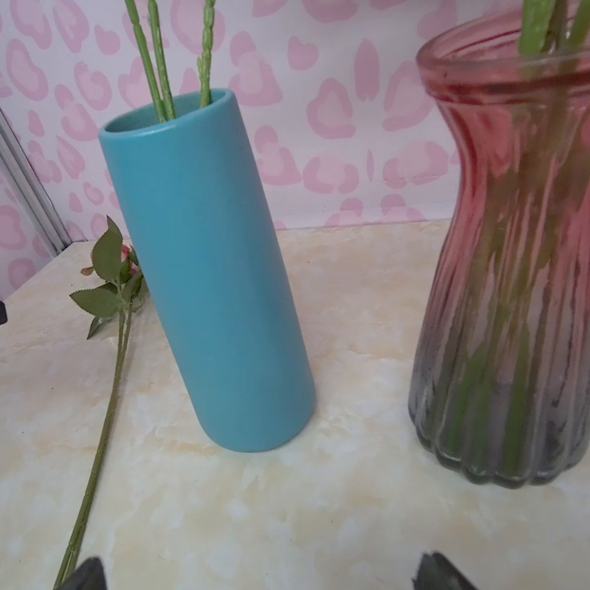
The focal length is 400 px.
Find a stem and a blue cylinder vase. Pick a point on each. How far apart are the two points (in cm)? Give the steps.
Stem: pixel (124, 316), depth ~ 47.3 cm
Blue cylinder vase: pixel (183, 165), depth ~ 18.2 cm
Difference across the image ~ 13.3 cm
Depth difference = 47.3 - 18.2 = 29.1 cm
Straight-line distance = sqrt(difference across the image**2 + depth difference**2) = sqrt(13.3**2 + 29.1**2) = 32.0 cm
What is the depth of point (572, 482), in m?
0.24
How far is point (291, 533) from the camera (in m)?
0.26
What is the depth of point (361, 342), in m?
0.36
